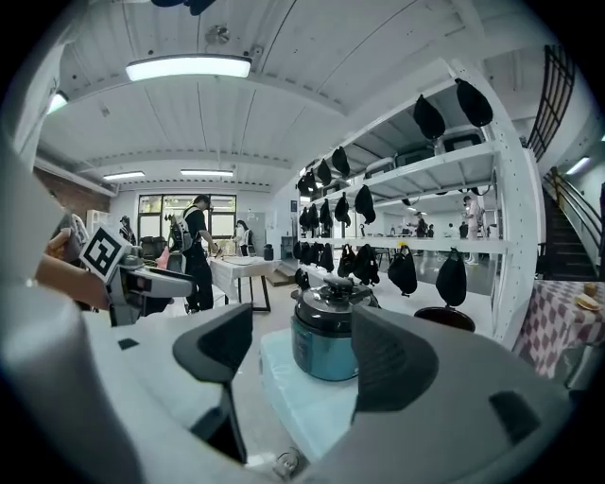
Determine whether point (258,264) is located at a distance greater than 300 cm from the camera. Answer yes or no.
No.
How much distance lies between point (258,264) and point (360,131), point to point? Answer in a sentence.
The segment joining point (258,264) and point (360,131) has a length of 166.5 cm.
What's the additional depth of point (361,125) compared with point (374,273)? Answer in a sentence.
Depth-wise, point (361,125) exceeds point (374,273) by 74.8 cm.
